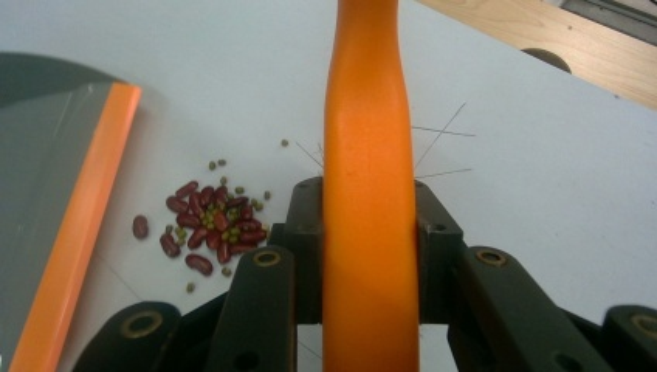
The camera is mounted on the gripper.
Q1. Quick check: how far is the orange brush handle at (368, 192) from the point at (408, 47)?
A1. 21.4 centimetres.

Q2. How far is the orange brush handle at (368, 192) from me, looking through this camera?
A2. 8.4 centimetres.

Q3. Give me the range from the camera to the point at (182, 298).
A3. 18.0 centimetres.

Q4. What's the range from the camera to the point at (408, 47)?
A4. 26.1 centimetres.

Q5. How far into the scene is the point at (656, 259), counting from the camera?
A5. 18.8 centimetres.

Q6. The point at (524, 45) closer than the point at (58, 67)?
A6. Nope.

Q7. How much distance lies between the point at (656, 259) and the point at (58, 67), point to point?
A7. 39.4 centimetres.

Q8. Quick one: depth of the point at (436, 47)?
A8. 26.1 centimetres.

